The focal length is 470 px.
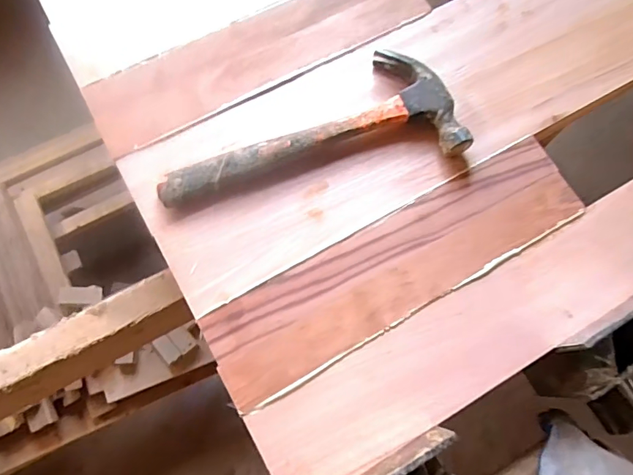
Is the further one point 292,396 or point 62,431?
point 62,431

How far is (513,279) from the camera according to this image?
1.443ft

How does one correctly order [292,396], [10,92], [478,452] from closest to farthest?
[292,396] < [478,452] < [10,92]

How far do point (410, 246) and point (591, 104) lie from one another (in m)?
0.253

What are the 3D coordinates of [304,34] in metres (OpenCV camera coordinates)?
(-0.013, -0.218, 0.510)

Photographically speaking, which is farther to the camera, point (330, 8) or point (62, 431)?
point (62, 431)

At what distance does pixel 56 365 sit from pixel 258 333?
0.836 feet

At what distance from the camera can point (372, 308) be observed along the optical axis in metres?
0.425

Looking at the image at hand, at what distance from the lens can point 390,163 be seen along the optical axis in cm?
46.8

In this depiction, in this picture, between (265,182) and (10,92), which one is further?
(10,92)

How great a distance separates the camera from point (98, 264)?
1.139 metres

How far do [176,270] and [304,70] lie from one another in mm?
245

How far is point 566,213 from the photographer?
458 mm

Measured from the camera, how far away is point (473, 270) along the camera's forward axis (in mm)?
442

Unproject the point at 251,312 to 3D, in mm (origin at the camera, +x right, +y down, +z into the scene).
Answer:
(-58, 67, 422)

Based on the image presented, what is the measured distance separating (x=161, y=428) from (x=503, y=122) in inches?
41.95

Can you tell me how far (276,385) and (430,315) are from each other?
15.0cm

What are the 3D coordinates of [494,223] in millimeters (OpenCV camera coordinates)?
(171, -14, 455)

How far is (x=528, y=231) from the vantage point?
452 millimetres

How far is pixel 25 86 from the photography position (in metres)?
1.418

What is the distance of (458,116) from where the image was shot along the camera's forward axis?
0.489 meters

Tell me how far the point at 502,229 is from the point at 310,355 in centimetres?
21.7

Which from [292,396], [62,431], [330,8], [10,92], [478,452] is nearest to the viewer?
[292,396]
